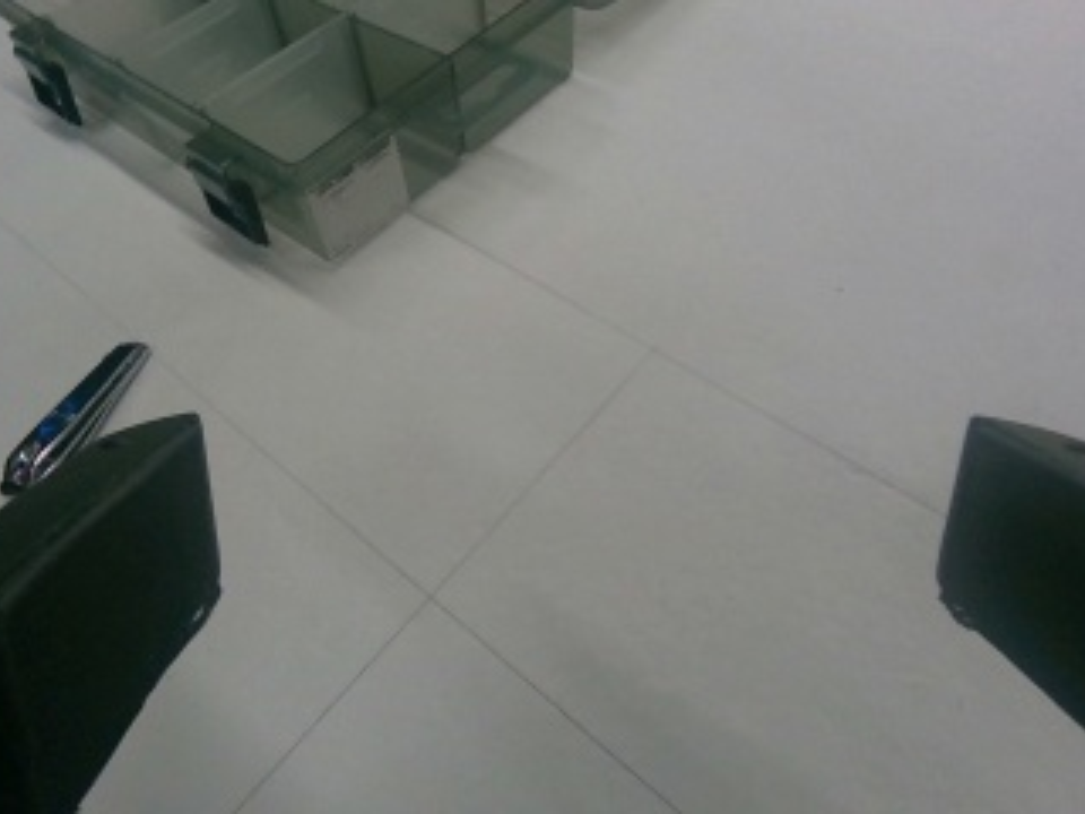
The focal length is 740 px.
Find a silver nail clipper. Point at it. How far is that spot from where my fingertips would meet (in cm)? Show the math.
Where the fingertips would meet: at (562, 449), depth ≈ 11.2 cm
Silver nail clipper: at (72, 422), depth ≈ 20.7 cm
Forward = object depth − fingertip depth = 20.7 − 11.2 = 9.5 cm
Right of the fingertips ≈ -13.0 cm
Down from the fingertips ≈ -0.2 cm
Total distance = √(forward² + right² + down²) = √(9.5² + (-13.0)² + (-0.2)²) = 16.1 cm
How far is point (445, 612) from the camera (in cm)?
17.8
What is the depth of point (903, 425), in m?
0.192
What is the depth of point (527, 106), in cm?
27.3
